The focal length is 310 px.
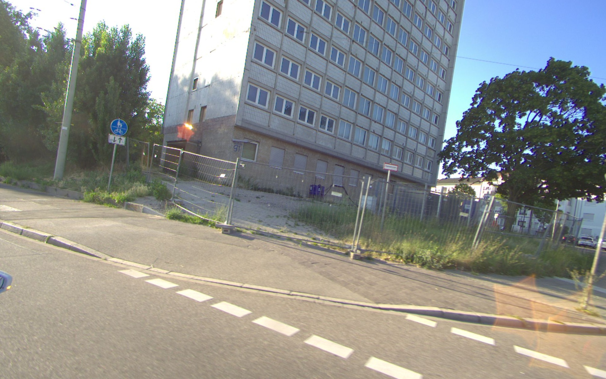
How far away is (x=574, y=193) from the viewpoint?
18.2 meters

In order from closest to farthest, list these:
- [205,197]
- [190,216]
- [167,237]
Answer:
[167,237] → [190,216] → [205,197]

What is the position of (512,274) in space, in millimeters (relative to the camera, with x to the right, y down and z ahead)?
(5835, 2064, 8749)

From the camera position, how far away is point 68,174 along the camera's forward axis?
681 inches

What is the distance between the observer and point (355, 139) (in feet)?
99.9

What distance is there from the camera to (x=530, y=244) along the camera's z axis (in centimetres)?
1372

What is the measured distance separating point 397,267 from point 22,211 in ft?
33.8

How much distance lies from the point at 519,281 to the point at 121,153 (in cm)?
1966

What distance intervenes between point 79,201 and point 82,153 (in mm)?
6040

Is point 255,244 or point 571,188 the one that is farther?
point 571,188

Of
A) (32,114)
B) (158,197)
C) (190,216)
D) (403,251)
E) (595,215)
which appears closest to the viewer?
(403,251)

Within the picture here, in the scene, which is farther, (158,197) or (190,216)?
(158,197)

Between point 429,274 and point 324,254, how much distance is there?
2529 mm

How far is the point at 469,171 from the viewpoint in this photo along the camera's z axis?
24.3 meters

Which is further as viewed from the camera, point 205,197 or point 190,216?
point 205,197

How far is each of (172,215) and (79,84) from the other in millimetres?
12525

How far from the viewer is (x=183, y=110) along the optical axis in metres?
27.3

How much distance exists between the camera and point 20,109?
19.5 m

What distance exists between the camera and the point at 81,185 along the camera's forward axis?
13.0m

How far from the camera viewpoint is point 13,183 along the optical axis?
15.2 meters

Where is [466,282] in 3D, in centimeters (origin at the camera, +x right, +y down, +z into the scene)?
(372, 186, 715)

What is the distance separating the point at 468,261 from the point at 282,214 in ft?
23.3

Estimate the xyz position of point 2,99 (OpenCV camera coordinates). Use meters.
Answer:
(-18.33, -5.75, 18.95)
